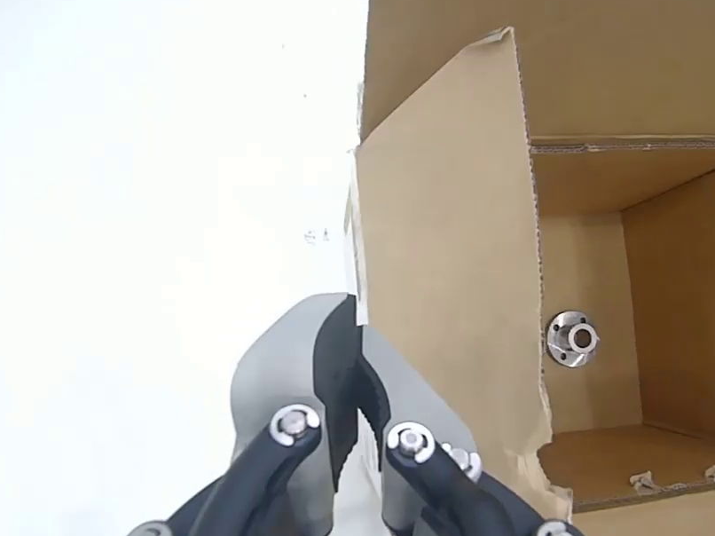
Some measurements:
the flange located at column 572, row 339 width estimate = 5.4 centimeters.
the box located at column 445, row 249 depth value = 19.2 centimeters.
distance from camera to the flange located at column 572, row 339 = 41.3 centimeters.
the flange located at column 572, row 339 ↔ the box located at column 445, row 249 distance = 28.2 centimeters.
